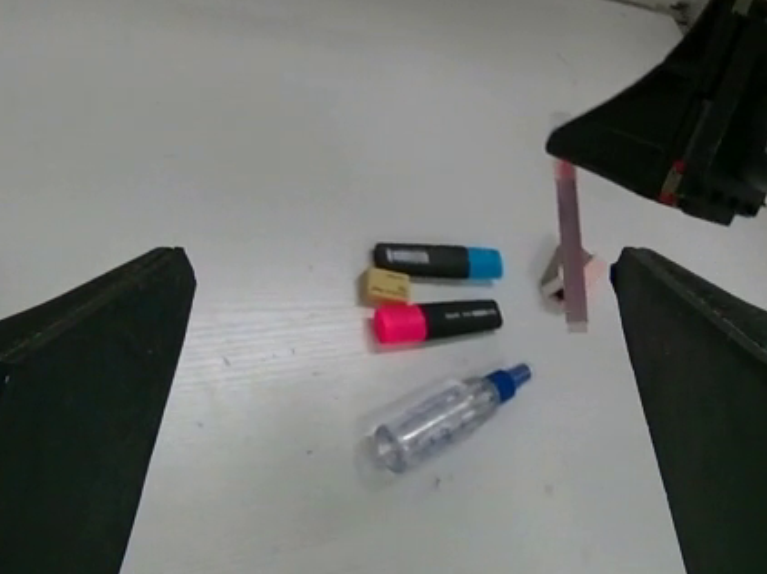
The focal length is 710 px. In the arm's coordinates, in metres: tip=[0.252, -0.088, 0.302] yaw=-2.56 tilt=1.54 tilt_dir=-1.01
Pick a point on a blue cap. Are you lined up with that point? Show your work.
Blue cap: at (484, 260)
Spot straight below the gripper: (143, 526)
Gap right in the picture ~ 0.204 m
Gap up in the picture ~ 0.205 m
Picture right, in the arm's axes = (cos(yaw), sin(yaw)) = (cos(-2.56), sin(-2.56)) = (-0.836, -0.549)
Picture up, in the arm's axes = (-sin(yaw), cos(yaw)) = (0.549, -0.836)
Move = gap right * picture right + gap up * picture up = 0.204 * (-0.836, -0.549) + 0.205 * (0.549, -0.836) = (-0.058, -0.283) m
Target = tip + move = (0.252, -0.088) + (-0.058, -0.283) = (0.194, -0.371) m
Distance to move = sqrt((-0.058)**2 + (-0.283)**2) = 0.289 m
Lined up (within 0.02 m)? 0.289 >= 0.02, so no
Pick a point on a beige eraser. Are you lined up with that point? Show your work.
Beige eraser: at (386, 287)
Spot straight below the gripper: (143, 526)
Gap right in the picture ~ 0.126 m
Gap up in the picture ~ 0.164 m
Picture right, in the arm's axes = (cos(yaw), sin(yaw)) = (cos(-2.56), sin(-2.56)) = (-0.836, -0.549)
Picture up, in the arm's axes = (-sin(yaw), cos(yaw)) = (0.549, -0.836)
Move = gap right * picture right + gap up * picture up = 0.126 * (-0.836, -0.549) + 0.164 * (0.549, -0.836) = (-0.015, -0.206) m
Target = tip + move = (0.252, -0.088) + (-0.015, -0.206) = (0.237, -0.294) m
Distance to move = sqrt((-0.015)**2 + (-0.206)**2) = 0.207 m
Lined up (within 0.02 m)? 0.207 >= 0.02, so no
